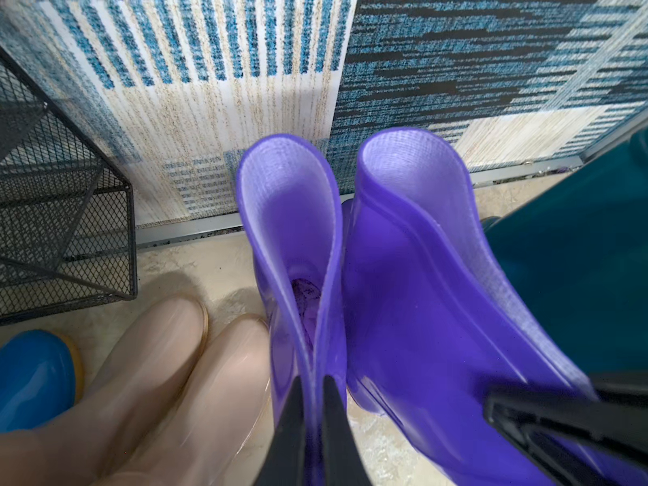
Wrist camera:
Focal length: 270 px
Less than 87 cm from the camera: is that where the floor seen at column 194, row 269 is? yes
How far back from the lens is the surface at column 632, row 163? 16.9 cm
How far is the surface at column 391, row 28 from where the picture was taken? 23.0 cm
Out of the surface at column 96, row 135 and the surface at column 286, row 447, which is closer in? the surface at column 286, row 447
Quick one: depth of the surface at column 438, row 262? 10.4 cm
